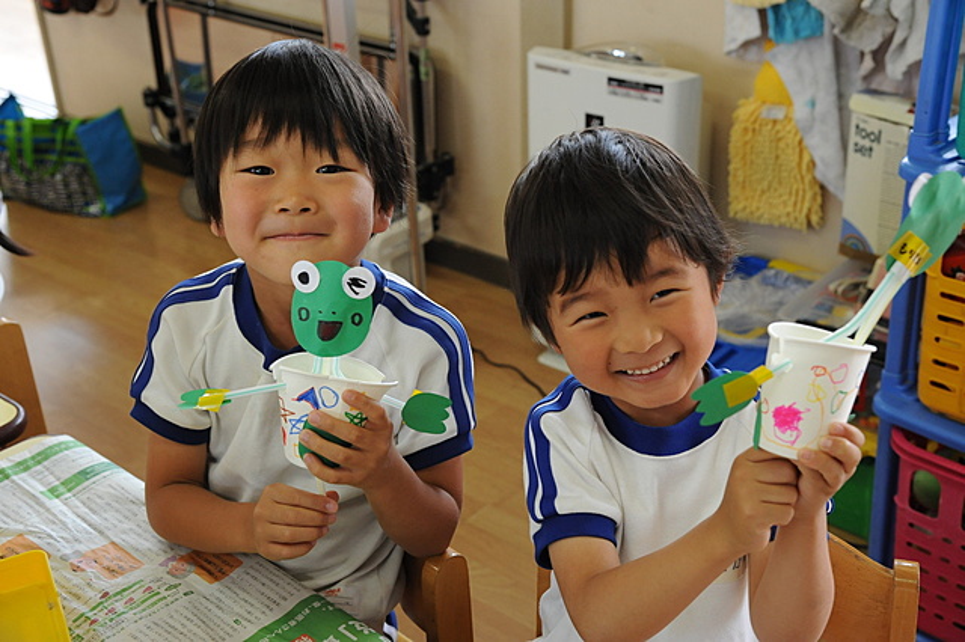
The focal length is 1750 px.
Does the hanging cloth at pixel x=771, y=160 have a width larger than 0.2 meters? Write 1 for yes and 0 for no. 0
Does the white paper cup at pixel x=807, y=386 have a width larger than 0.037 meters? Write 1 for yes and 0 for no. 1
Does the boy with short black hair at pixel x=235, y=326 have a width larger than 0.1 meters? Write 1 for yes and 0 for no. 1
Compare the black electrical cord with the boy with short black hair at pixel x=235, y=326: which one is closer to the camera? boy with short black hair
